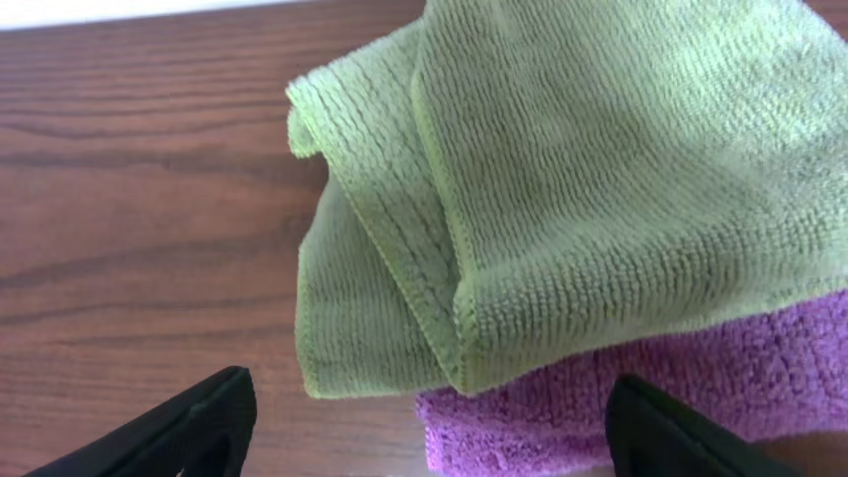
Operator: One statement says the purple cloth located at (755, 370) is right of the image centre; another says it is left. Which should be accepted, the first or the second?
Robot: The first
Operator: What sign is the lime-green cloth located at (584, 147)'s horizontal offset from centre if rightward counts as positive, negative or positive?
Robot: Positive
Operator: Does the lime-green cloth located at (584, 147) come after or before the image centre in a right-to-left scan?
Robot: Before
